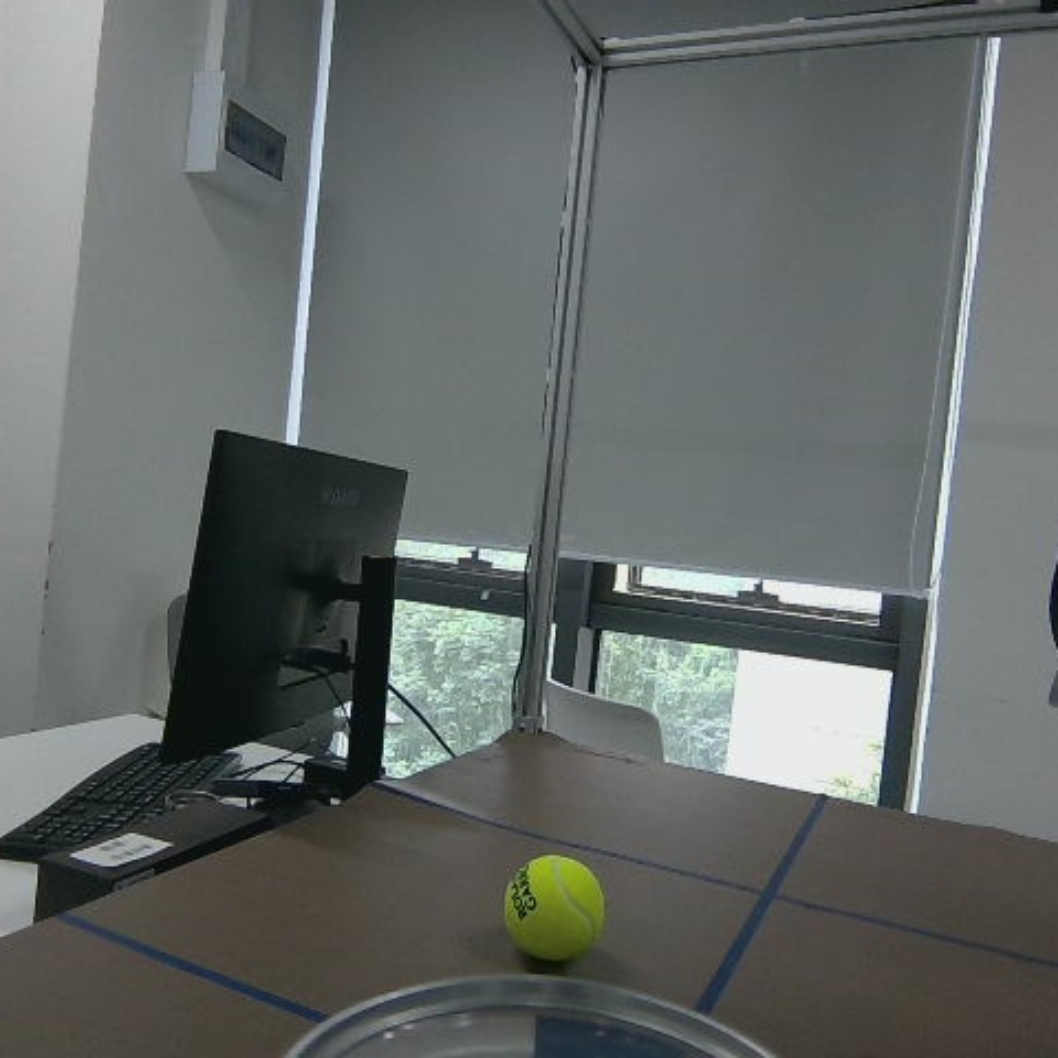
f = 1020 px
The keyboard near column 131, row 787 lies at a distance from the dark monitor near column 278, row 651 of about 30.6 centimeters.
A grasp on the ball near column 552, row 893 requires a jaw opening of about 6.5 centimeters.
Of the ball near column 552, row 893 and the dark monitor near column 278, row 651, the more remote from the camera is the dark monitor.
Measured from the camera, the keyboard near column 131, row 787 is 123.5 centimeters away.
